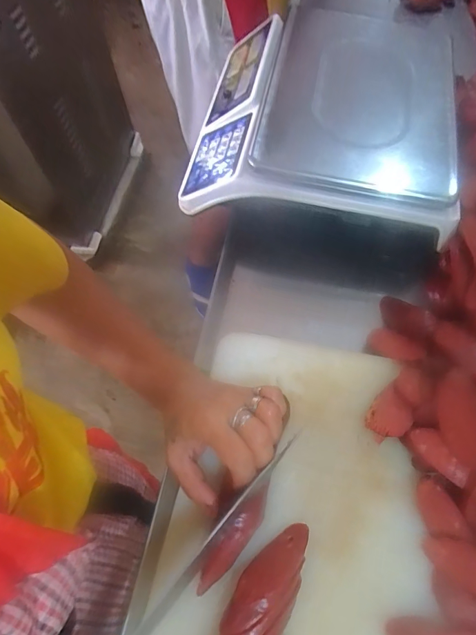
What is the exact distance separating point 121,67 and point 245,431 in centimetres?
243.0

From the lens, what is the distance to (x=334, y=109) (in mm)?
514

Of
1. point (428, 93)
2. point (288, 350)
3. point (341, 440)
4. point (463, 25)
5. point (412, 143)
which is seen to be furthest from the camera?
point (463, 25)

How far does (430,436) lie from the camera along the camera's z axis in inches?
12.42

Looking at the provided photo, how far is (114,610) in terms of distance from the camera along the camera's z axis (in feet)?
1.057

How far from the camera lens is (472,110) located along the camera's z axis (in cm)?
51.0

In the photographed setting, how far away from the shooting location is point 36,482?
21.9 centimetres

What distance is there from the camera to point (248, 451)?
0.265m

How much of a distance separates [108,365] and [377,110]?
426 mm

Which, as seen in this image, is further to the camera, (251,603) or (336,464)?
(336,464)

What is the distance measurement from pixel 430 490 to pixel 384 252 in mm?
310

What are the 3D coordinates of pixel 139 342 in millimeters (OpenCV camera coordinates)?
(-83, 30, 359)

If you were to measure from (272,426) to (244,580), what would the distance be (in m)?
0.123

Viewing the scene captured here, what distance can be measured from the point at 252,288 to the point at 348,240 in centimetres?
15.4

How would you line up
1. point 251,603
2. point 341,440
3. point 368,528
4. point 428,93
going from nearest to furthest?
point 251,603 < point 368,528 < point 341,440 < point 428,93

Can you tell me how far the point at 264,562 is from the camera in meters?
0.272

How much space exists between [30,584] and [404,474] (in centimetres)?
29.6

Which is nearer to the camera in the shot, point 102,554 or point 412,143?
point 102,554

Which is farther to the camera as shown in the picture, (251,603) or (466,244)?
(466,244)

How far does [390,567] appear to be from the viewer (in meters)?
0.277

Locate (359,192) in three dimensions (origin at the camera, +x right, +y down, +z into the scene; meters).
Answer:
(0.138, -0.126, 0.440)

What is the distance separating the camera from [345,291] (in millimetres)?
562

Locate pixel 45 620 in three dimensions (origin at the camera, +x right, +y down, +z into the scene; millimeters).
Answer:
(-112, 180, 210)
